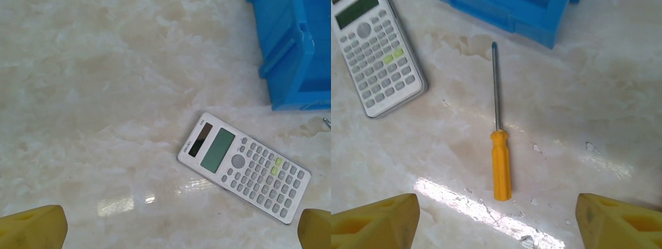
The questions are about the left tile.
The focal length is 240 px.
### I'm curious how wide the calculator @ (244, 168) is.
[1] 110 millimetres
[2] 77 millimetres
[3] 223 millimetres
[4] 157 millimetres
2

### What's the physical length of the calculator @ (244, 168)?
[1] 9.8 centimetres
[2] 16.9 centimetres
2

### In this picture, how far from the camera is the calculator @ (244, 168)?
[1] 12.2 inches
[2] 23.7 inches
1

